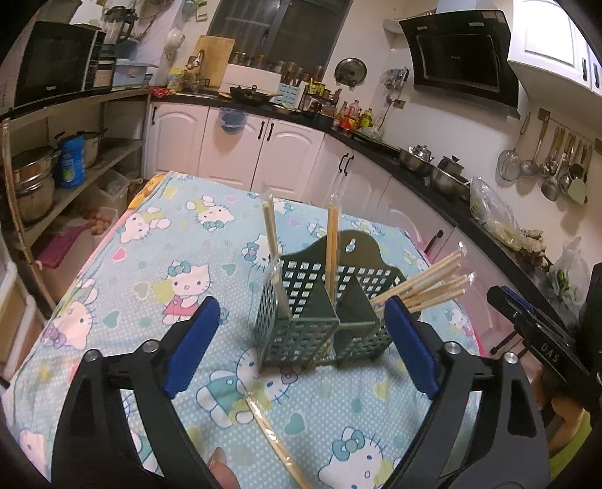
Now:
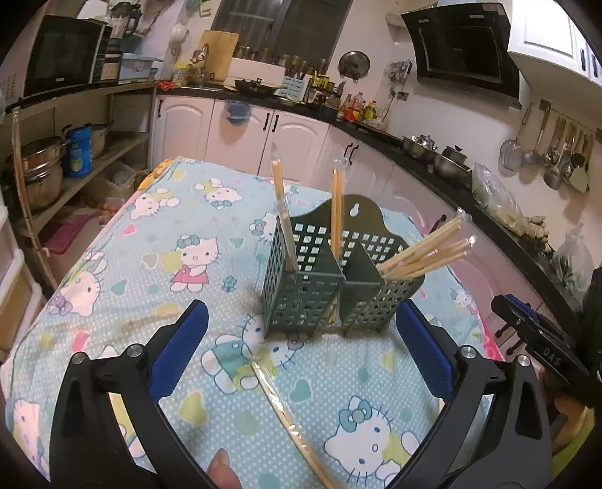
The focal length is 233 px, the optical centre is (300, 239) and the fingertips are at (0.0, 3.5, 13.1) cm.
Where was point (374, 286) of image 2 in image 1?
[369, 326]
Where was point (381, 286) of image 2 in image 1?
[376, 324]
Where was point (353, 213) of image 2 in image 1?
[349, 249]
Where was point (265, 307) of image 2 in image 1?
[258, 341]
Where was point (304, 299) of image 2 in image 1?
[298, 340]
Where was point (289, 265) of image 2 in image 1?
[281, 314]
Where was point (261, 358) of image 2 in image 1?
[256, 394]
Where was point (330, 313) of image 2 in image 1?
[325, 348]
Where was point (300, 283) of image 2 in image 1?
[293, 328]
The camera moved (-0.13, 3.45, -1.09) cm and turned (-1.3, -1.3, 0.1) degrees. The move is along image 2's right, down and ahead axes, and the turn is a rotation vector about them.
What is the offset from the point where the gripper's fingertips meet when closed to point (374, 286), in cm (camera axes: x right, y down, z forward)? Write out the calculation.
Same point in image 1: (369, 326)
Lens distortion: too large to triangulate
Depth by eye: about 23.6 cm
Right of the camera: about 7.9 cm
Down from the camera: about 5.0 cm
Offset = (right, down, depth) - fingertips = (7.9, 5.0, 23.6) - (0.0, 3.5, 13.1) = (7.9, 1.5, 10.5) cm
Between the fingers? no
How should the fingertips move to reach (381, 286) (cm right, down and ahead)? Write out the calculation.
Same point in image 1: (376, 324)
Lens distortion: too large to triangulate
Depth by eye: about 23.5 cm
Right of the camera: about 8.7 cm
Down from the camera: about 4.9 cm
Offset = (right, down, depth) - fingertips = (8.7, 4.9, 23.5) - (0.0, 3.5, 13.1) = (8.7, 1.4, 10.4) cm
Between the fingers? no
